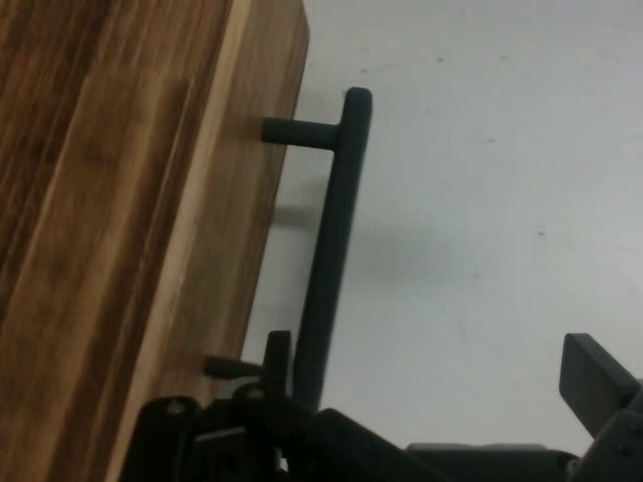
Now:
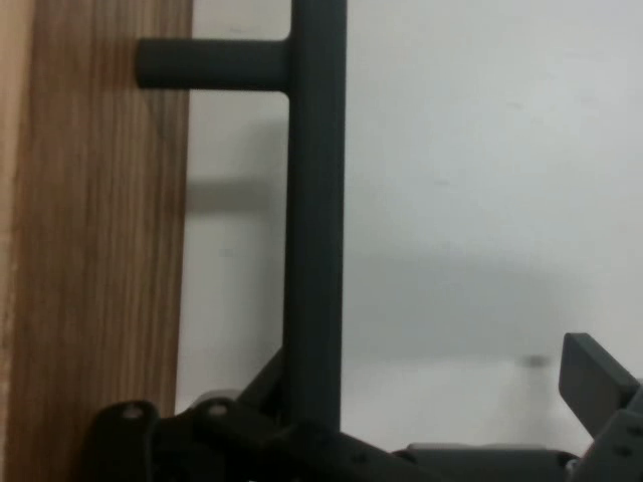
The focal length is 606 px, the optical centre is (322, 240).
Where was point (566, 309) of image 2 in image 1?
out of view
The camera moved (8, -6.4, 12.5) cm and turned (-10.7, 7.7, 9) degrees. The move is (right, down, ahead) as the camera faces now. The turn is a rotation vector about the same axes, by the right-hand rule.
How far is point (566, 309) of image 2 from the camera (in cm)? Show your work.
In image 1: out of view, so can't triangulate
Depth: about 22.1 cm
